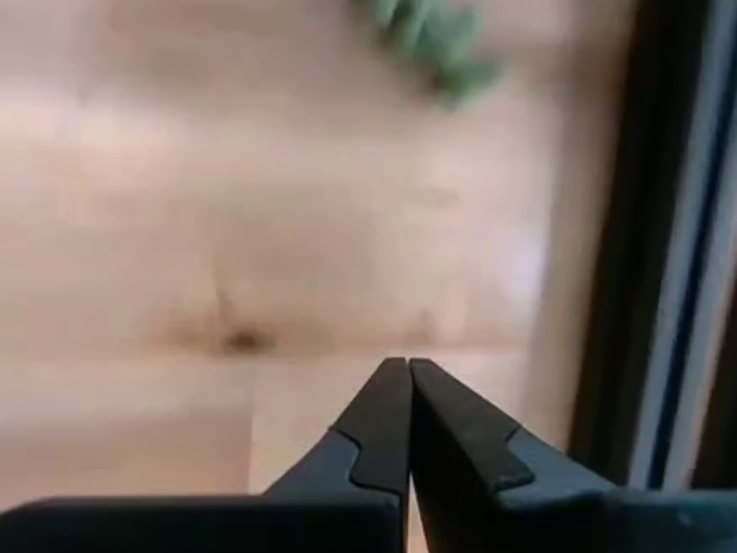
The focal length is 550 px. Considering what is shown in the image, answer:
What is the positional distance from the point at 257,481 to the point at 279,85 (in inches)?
3.34

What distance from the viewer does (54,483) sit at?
10.5 cm

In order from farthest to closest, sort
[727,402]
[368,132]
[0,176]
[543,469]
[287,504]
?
1. [727,402]
2. [368,132]
3. [0,176]
4. [543,469]
5. [287,504]

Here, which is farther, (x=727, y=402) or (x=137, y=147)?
(x=727, y=402)

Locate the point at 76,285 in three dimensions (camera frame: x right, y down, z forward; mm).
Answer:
(-54, 2, 101)

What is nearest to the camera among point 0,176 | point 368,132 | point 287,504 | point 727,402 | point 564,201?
point 287,504

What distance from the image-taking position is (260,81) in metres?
0.107

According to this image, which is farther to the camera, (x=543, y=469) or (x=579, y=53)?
(x=579, y=53)

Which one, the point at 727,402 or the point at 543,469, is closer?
the point at 543,469

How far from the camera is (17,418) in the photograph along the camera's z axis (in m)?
0.100

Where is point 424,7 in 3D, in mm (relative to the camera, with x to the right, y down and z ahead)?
(11, -53, 110)

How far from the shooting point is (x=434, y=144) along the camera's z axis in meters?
0.124

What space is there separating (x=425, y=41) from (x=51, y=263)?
0.085 metres

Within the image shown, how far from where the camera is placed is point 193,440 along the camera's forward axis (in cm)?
11.4

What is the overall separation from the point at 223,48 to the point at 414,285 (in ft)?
0.209

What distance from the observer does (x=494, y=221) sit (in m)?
0.133

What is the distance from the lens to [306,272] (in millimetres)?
117

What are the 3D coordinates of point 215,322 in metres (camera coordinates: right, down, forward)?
(-0.031, 0.010, 0.112)

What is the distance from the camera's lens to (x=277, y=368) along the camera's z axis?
4.67 inches

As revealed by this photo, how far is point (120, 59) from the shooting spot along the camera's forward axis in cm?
9.7

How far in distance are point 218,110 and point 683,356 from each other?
0.128 metres

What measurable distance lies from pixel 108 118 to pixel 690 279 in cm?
13.7
